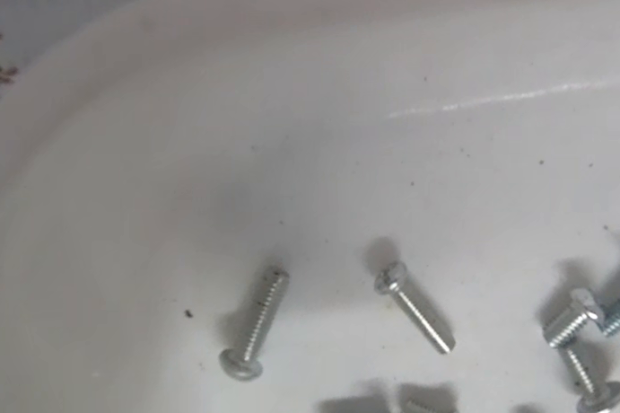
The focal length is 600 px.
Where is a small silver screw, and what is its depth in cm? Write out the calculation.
Location: (241, 364)
Edge pixels: (236, 378), (267, 271)
Apparent size = √((267 - 236)² + (378 - 271)²) = 111 px
Physical size ≈ 2.3 cm
Distance from the camera = focal length × physical size / apparent size = 600 × 2.3 / 111 = 12.4 cm
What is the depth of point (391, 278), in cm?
12.8
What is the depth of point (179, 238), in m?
0.126
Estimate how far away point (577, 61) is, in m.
0.116
